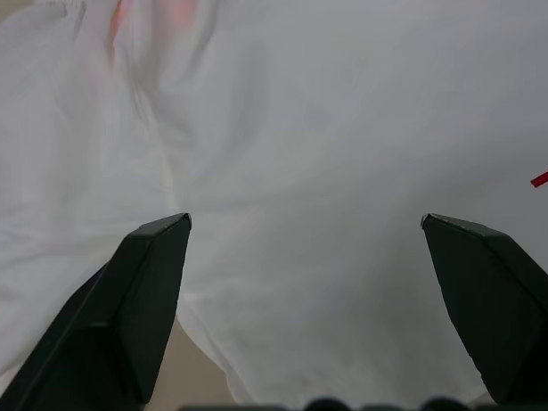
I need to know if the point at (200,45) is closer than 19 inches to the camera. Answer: yes
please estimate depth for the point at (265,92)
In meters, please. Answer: 0.21 meters
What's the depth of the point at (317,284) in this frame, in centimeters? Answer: 16 centimeters
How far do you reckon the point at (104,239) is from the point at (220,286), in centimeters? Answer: 8 centimeters
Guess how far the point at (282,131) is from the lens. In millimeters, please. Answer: 193 millimeters
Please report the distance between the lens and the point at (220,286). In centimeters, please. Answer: 17 centimeters
